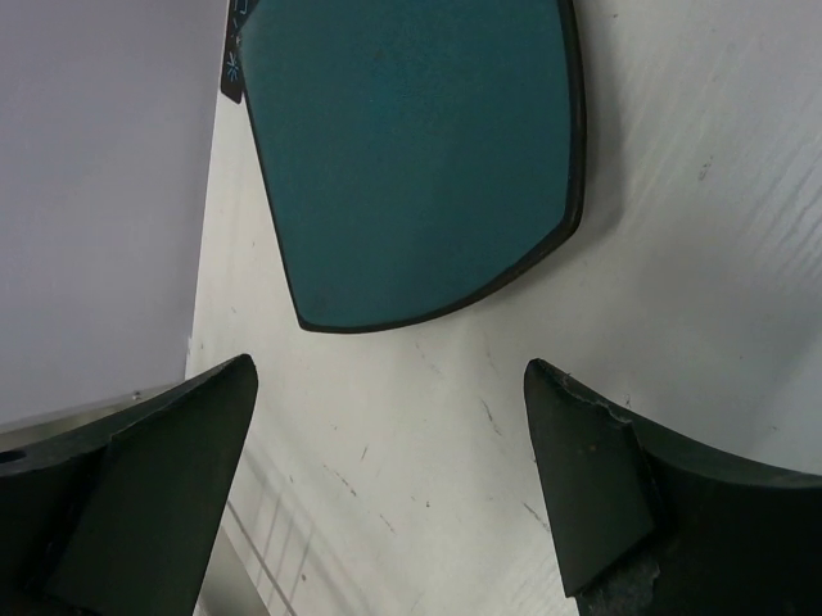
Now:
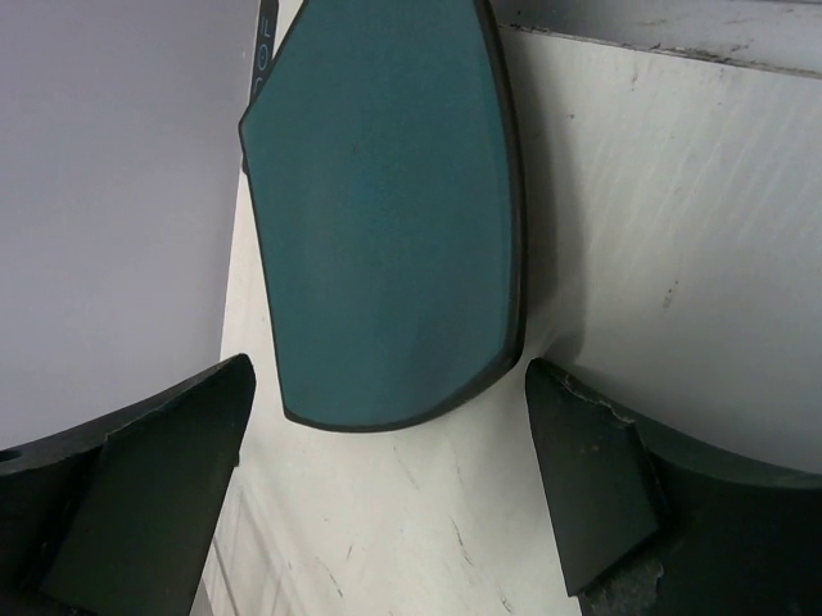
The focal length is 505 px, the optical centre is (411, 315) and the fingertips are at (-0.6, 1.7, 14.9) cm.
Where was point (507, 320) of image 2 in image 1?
[566, 197]
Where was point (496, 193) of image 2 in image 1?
[553, 85]
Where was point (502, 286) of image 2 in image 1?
[560, 169]
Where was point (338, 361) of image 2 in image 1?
[361, 265]
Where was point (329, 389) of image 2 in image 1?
[350, 293]
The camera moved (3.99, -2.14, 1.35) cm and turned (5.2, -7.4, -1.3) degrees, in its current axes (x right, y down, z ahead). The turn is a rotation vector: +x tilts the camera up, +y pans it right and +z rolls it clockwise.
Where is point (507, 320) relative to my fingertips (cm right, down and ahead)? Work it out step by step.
In image 1: (566, 197)
Lens distortion: small
Without the rotation = (566, 197) rotated by (-5.2, 7.4, 1.3) degrees = (640, 244)
Parallax in x = 640 - 507 = 133 px
Pixels from centre = 640 - 411 = 229 px
Depth = (focal length × move right - pixels from centre × move ahead) / parallax = (505 × 3.99 - 229 × 1.35) / 133 = (2014.95 - 309.15) / 133 = 1705.8 / 133 = 12.8 cm
Right of the camera = (x - centre x) × depth / focal length = (507 - 411) × 12.8 / 505 = 2.4 cm
Down from the camera = (y - centre y) × depth / focal length = (320 - 315) × 12.8 / 505 = 0.1 cm
Offset = (right, down, depth) - fingertips = (2.4, 0.1, 12.8) - (-0.6, 1.7, 14.9) = (3.0, -1.6, -2.1) cm
Between the fingers? no
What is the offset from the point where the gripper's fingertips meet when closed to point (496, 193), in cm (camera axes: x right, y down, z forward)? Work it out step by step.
In image 1: (553, 85)
Lens distortion: small
Without the rotation = (553, 85) rotated by (-5.2, 7.4, 1.3) degrees = (625, 133)
Parallax in x = 625 - 496 = 129 px
Pixels from centre = 625 - 411 = 214 px
Depth = (focal length × move right - pixels from centre × move ahead) / parallax = (505 × 3.99 - 214 × 1.35) / 129 = (2014.95 - 288.9) / 129 = 1726.05 / 129 = 13.4 cm
Right of the camera = (x - centre x) × depth / focal length = (496 - 411) × 13.4 / 505 = 2.3 cm
Down from the camera = (y - centre y) × depth / focal length = (193 - 315) × 13.4 / 505 = -3.2 cm
Offset = (right, down, depth) - fingertips = (2.3, -3.2, 13.4) - (-0.6, 1.7, 14.9) = (2.9, -4.9, -1.5) cm
Between the fingers? no
